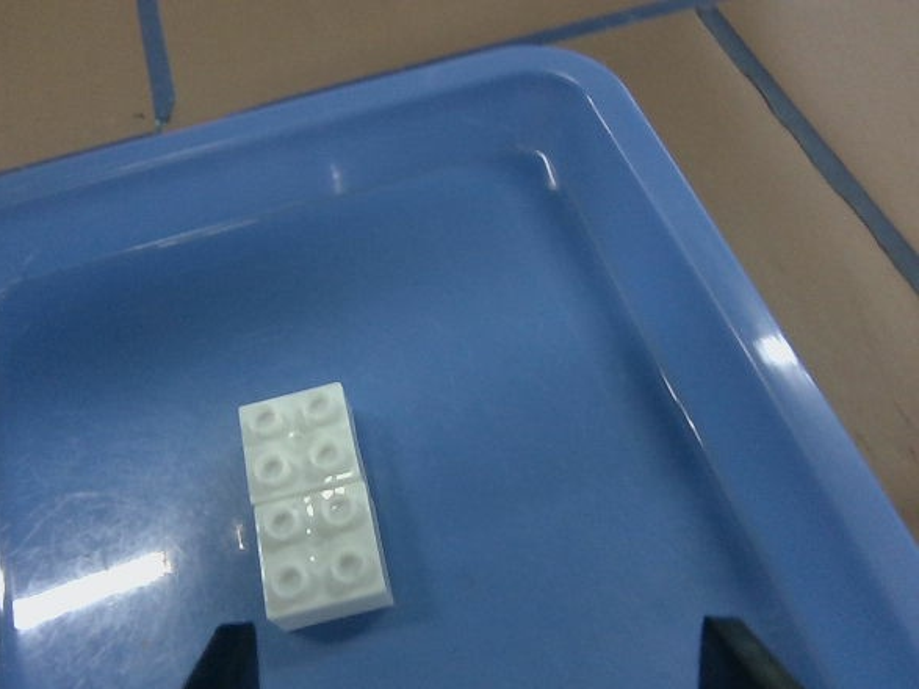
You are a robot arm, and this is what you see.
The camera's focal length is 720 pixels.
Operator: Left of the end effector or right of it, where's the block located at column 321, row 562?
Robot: Easy: left.
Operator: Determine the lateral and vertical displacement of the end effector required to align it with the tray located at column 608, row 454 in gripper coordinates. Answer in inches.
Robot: In the tool frame, pointing the fingers straight at the tray located at column 608, row 454 calls for a shift of 1.8 in to the right and 1.1 in up.
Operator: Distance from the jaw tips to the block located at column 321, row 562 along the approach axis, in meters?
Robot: 0.036 m in the pointing direction.
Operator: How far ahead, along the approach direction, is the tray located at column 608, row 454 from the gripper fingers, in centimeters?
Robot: About 6.7 cm along the axis.
